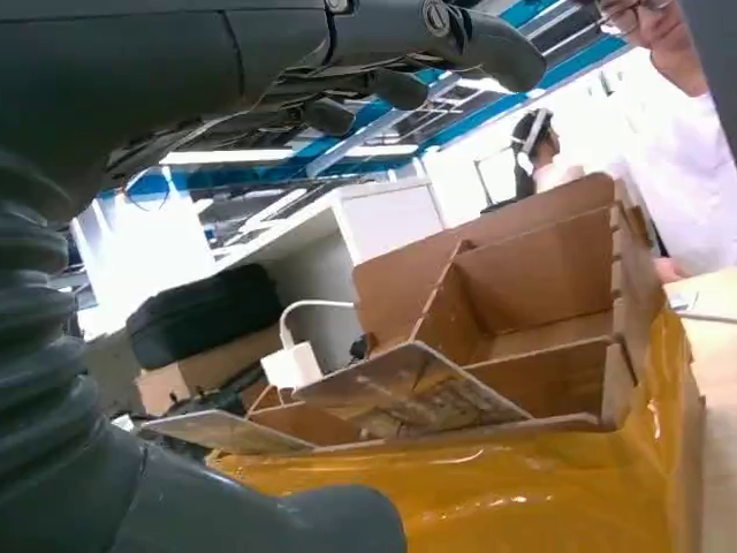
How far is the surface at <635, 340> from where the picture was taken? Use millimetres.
164 millimetres
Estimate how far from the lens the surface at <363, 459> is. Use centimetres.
18.1 centimetres
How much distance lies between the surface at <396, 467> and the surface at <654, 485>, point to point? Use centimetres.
8.2 centimetres
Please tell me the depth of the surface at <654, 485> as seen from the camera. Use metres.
0.129 metres
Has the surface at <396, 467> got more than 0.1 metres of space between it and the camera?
yes
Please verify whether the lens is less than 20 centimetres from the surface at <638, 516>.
yes
